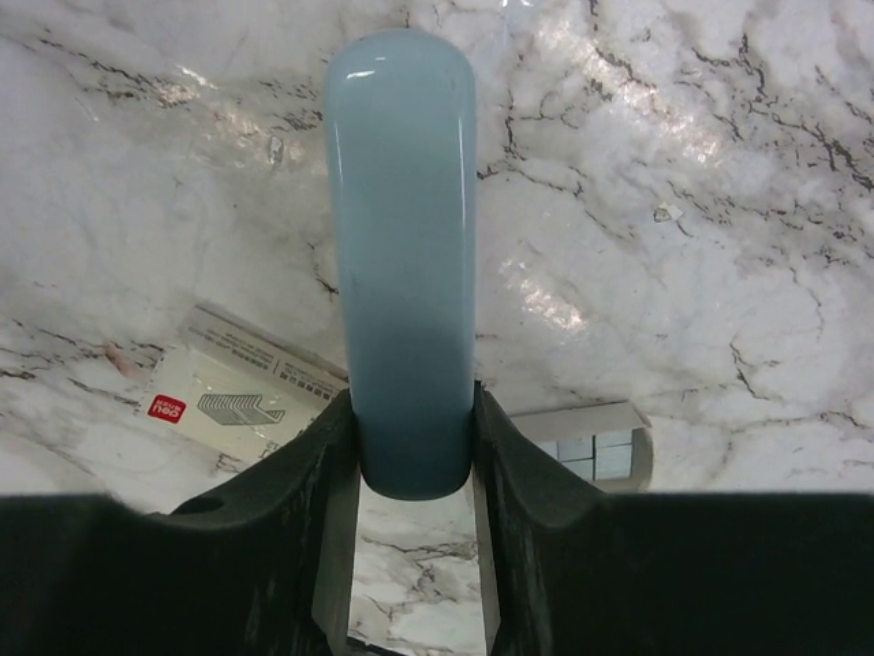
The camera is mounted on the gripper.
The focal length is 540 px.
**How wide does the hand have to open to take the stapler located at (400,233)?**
2.8 cm.

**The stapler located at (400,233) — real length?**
10.6 cm.

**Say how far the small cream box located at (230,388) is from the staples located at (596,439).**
11.3 cm.

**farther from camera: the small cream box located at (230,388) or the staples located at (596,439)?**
The staples.

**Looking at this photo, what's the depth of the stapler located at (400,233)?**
10.8 cm.

